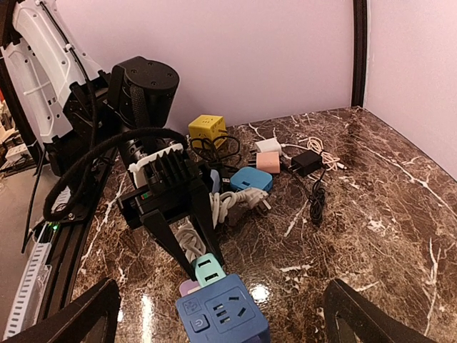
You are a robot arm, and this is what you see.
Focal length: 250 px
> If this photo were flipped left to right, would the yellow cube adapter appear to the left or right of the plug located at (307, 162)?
right
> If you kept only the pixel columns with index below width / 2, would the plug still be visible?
no
